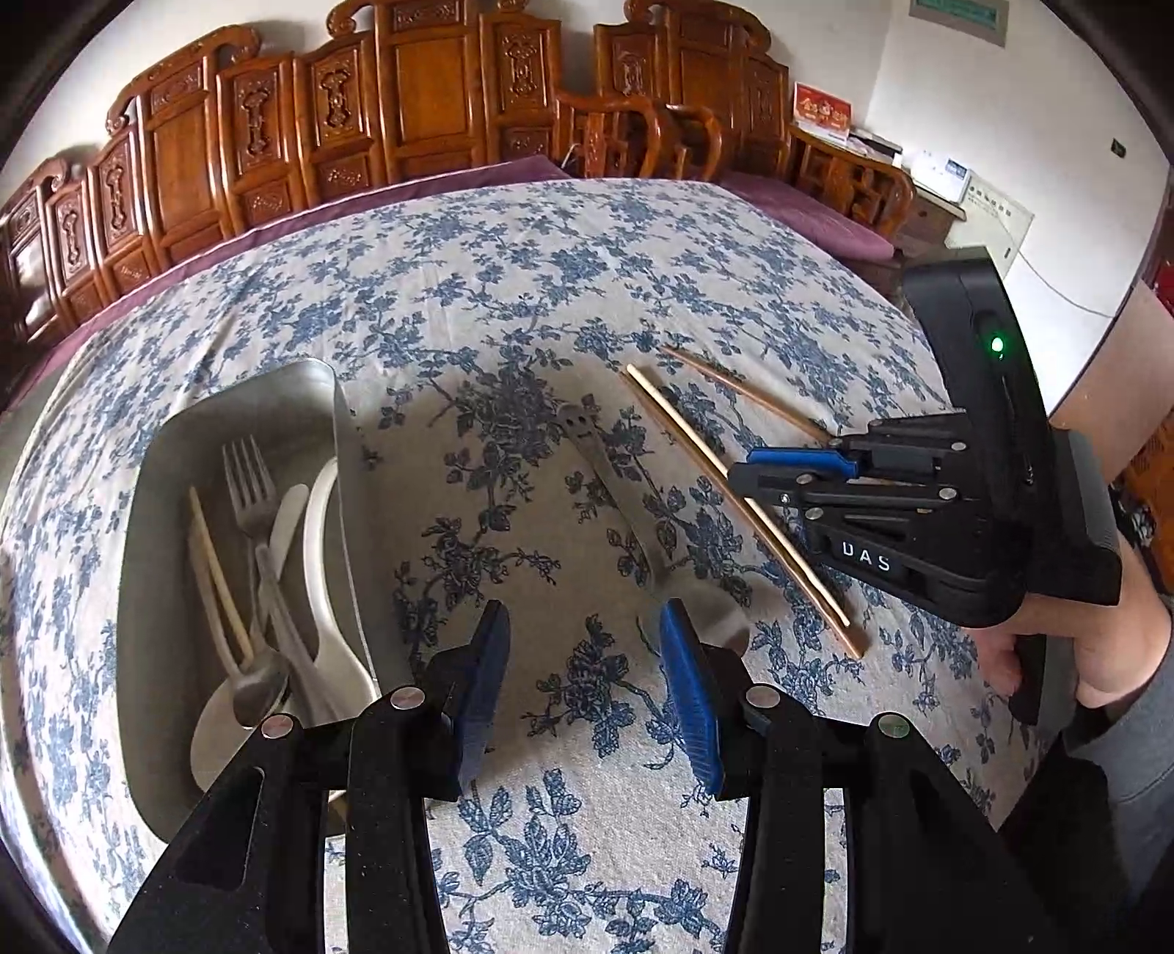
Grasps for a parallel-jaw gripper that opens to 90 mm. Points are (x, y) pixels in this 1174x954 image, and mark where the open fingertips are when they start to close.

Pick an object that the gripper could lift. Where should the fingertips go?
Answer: [[340, 551], [395, 533]]

